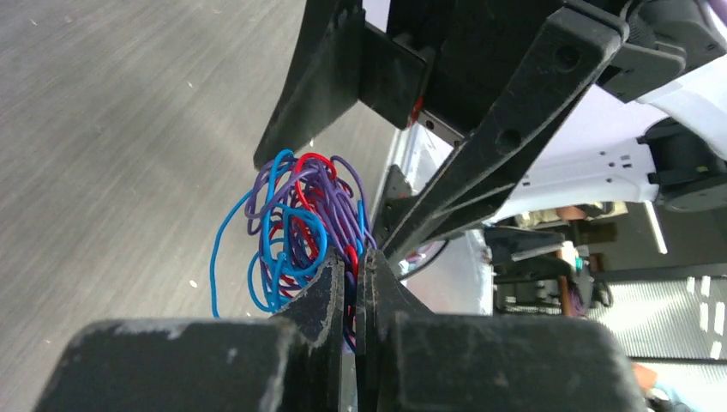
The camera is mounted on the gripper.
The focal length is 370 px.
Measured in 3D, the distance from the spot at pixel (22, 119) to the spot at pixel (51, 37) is 6.3 cm.
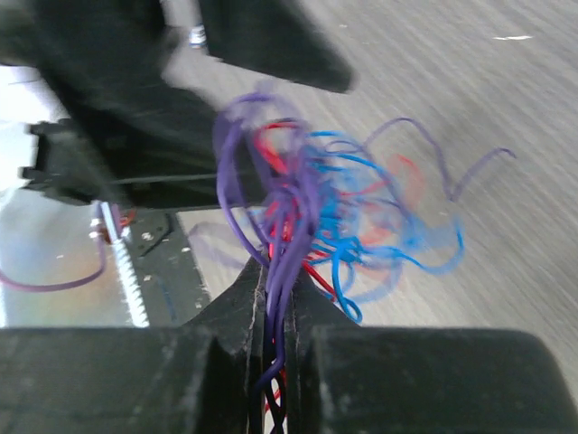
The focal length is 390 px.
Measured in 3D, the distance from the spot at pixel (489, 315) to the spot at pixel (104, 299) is 48.1 cm.
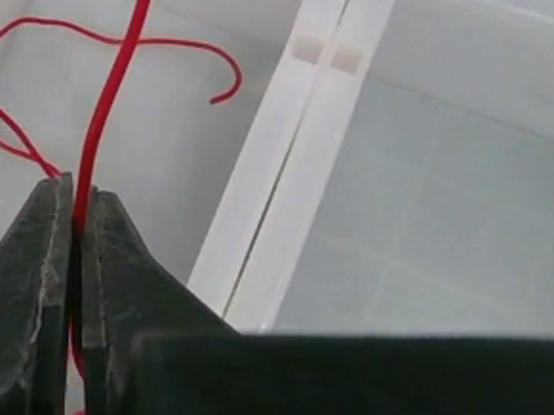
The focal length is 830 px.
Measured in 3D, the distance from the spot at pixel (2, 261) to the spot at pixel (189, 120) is 18.8 cm.
